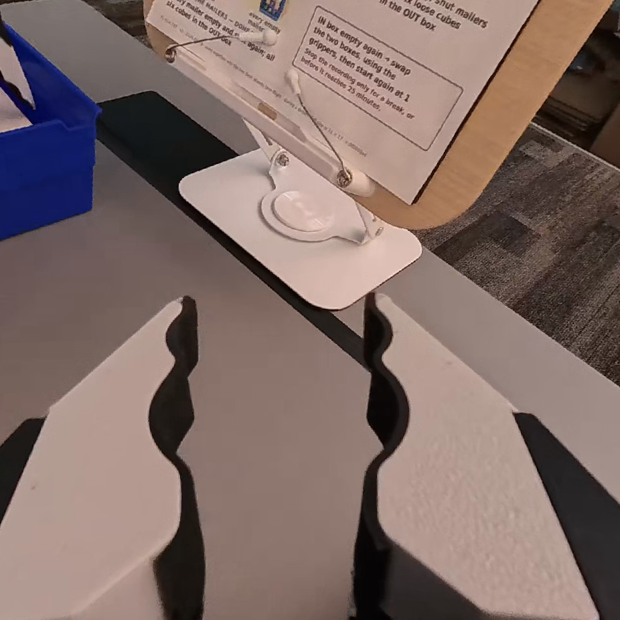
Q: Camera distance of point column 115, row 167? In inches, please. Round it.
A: 22 in
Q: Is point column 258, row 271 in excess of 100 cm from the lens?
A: no
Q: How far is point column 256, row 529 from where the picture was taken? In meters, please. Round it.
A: 0.33 m
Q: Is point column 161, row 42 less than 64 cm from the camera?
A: yes
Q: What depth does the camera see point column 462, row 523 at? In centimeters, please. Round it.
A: 7 cm
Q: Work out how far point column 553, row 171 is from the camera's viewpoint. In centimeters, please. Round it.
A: 238 cm
